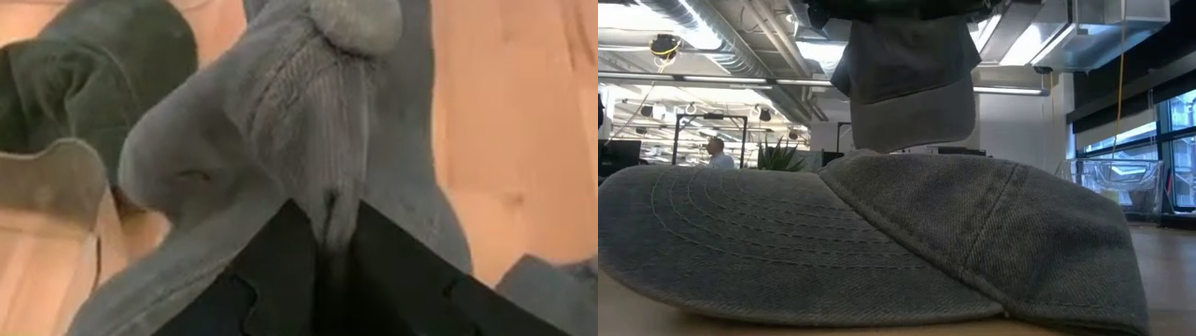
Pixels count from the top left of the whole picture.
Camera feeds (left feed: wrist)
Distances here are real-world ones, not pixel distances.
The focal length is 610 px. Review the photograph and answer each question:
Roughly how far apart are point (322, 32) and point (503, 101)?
1.244 ft

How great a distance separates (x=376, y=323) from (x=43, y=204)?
0.381 m

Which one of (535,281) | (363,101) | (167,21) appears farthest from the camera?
(167,21)

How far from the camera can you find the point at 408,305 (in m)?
0.068

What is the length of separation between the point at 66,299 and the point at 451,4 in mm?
379

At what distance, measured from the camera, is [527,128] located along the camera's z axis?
44.5cm

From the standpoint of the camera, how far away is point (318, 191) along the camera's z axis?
0.327 feet

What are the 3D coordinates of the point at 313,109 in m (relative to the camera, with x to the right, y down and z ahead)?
(0.002, -0.010, 0.105)

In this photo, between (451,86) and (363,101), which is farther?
(451,86)

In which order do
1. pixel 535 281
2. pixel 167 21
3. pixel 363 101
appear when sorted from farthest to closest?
pixel 167 21 > pixel 535 281 > pixel 363 101

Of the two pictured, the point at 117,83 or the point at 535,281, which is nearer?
the point at 535,281

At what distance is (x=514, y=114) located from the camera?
451 millimetres

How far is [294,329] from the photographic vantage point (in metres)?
0.064

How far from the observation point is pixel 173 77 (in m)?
0.450

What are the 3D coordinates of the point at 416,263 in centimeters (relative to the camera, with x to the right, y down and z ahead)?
(1.4, 1.2, 7.9)

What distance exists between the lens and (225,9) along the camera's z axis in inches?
20.39

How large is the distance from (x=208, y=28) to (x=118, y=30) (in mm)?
94

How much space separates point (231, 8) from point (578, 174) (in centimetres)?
30.2

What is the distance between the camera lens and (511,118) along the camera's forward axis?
17.74 inches

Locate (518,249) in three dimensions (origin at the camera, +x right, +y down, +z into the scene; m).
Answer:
(0.136, 0.050, 0.395)

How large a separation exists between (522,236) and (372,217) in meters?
0.333

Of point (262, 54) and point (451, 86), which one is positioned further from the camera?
point (451, 86)

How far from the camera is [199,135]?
4.83 inches
